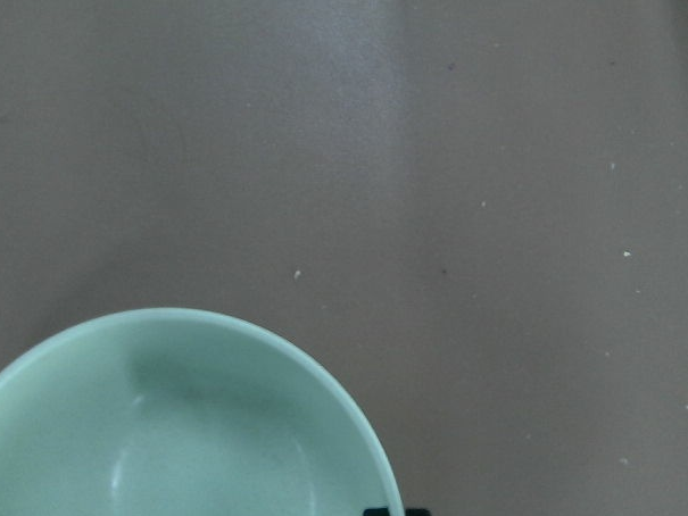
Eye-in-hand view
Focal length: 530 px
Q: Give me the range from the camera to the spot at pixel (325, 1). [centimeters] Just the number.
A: 22.3
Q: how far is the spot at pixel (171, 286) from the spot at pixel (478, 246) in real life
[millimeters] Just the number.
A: 123
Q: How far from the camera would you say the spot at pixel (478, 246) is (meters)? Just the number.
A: 0.212
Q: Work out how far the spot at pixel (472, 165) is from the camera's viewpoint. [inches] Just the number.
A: 8.5
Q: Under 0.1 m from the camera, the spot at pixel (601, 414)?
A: No.
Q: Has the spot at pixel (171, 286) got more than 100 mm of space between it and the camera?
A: Yes.
